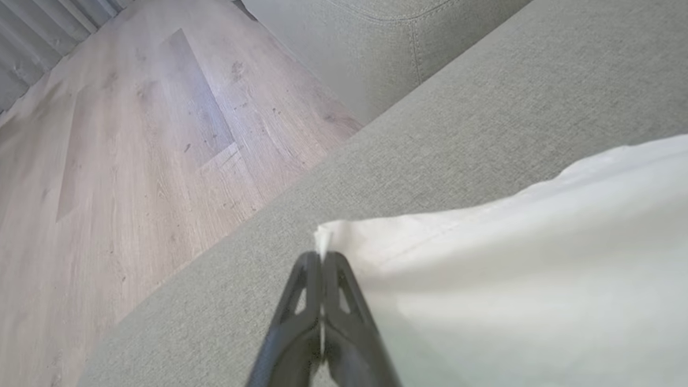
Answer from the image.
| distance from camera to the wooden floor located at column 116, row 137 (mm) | 1477 |
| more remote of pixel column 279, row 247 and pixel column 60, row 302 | pixel column 60, row 302 |
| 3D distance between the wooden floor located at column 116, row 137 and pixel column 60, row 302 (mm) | 725 |
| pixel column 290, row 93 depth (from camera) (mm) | 1106 |
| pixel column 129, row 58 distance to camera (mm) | 2028 |
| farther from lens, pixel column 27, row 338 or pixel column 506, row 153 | pixel column 27, row 338 |
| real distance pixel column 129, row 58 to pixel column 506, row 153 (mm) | 2296 |
